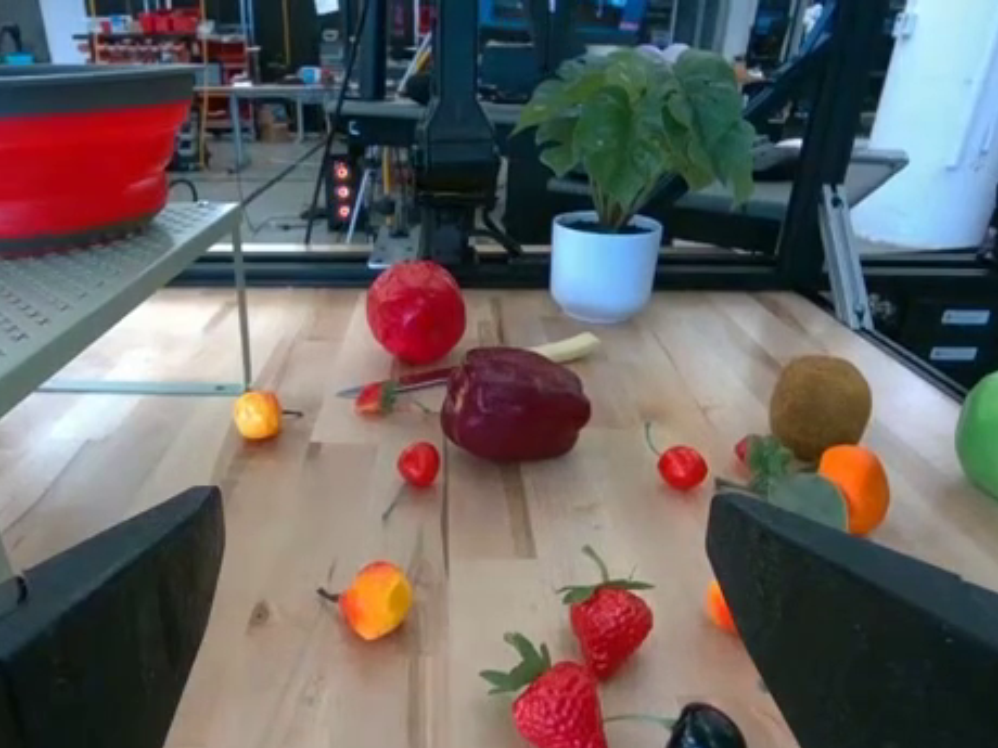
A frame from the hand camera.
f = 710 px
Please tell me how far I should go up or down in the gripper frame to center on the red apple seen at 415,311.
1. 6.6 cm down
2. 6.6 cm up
1. 6.6 cm down
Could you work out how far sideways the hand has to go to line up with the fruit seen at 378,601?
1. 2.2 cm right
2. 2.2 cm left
2. 2.2 cm left
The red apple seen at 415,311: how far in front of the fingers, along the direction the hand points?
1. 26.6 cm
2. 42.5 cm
2. 42.5 cm
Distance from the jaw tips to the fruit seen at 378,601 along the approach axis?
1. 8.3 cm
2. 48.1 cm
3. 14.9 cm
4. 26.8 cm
3. 14.9 cm
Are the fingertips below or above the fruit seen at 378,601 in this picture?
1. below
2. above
2. above
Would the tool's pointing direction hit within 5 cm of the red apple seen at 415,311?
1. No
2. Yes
1. No
